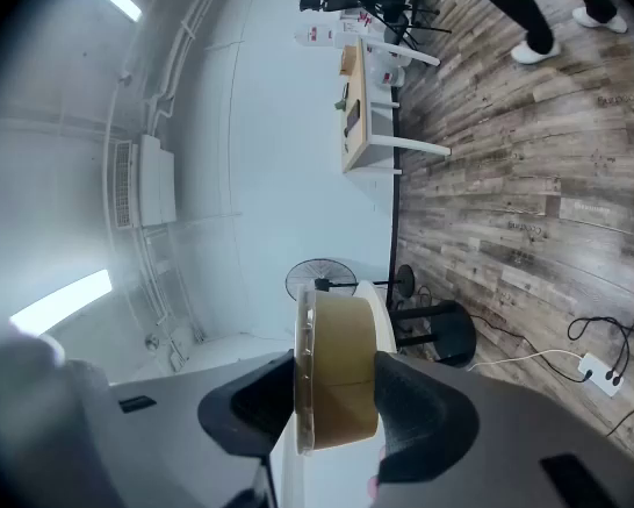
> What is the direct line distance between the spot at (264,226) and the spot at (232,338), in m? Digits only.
1.789
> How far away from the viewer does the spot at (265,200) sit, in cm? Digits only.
214.2
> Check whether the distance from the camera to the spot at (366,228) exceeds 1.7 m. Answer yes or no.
yes
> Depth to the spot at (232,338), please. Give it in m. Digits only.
2.447
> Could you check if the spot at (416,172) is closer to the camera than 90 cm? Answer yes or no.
no
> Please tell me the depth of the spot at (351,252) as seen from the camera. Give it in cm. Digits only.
226.2
